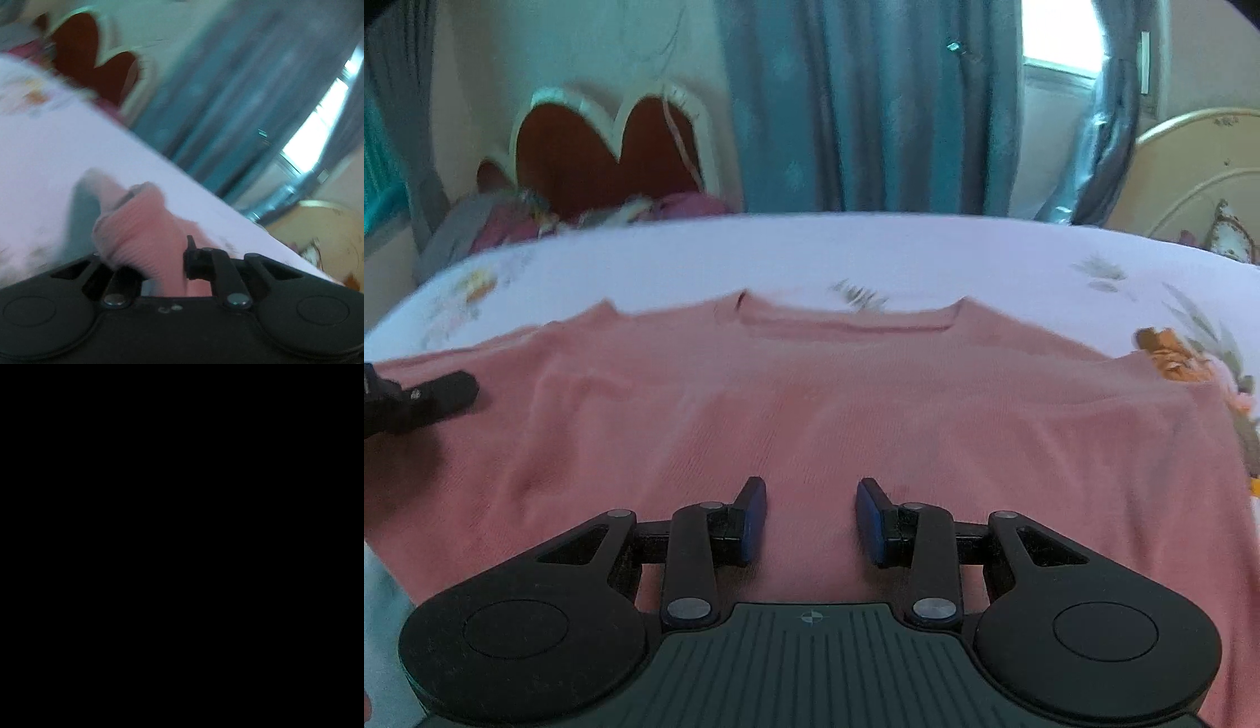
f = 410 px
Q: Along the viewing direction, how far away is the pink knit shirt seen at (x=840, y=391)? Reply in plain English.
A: Approximately 192 millimetres.
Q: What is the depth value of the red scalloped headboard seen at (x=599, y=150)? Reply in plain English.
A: Depth: 1268 millimetres.
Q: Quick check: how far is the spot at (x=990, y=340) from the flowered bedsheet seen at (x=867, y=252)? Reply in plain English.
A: Best guess: 158 millimetres.
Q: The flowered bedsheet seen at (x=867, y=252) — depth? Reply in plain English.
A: Close to 369 millimetres.
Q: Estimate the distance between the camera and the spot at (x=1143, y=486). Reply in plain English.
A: I'd estimate 162 millimetres.
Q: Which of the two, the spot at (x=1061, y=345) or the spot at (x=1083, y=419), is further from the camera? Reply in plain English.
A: The spot at (x=1061, y=345), I'd say.
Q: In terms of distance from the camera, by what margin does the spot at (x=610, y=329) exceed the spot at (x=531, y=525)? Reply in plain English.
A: Around 144 millimetres deeper.
